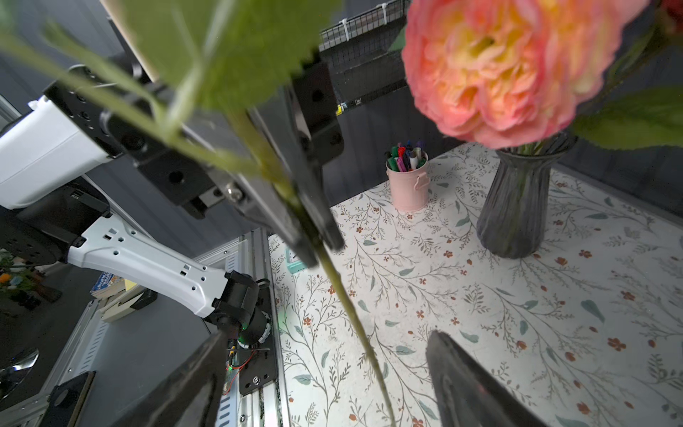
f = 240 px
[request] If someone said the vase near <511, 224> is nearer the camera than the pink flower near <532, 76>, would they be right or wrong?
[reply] wrong
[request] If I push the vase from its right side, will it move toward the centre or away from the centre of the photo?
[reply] toward the centre
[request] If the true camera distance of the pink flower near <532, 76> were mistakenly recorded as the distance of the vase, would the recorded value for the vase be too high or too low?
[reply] too low
